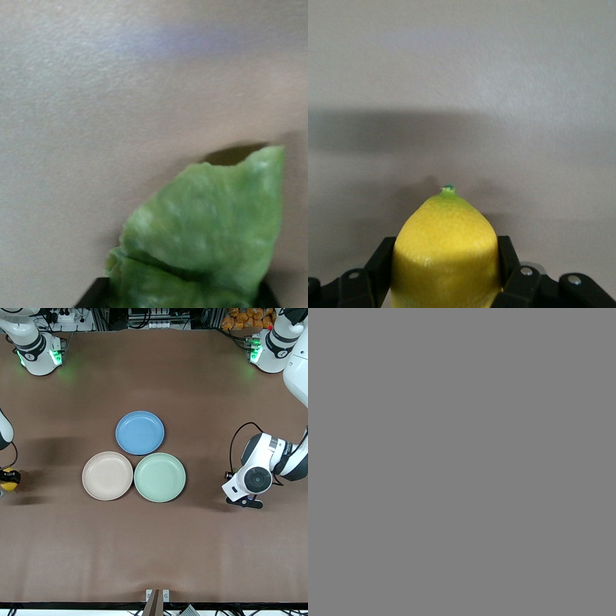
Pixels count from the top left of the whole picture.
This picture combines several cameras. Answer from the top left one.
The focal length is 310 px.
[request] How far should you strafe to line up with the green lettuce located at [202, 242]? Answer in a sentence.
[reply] Seen from the wrist camera, the green lettuce located at [202, 242] is offset from the fingertips by 1.1 cm right.
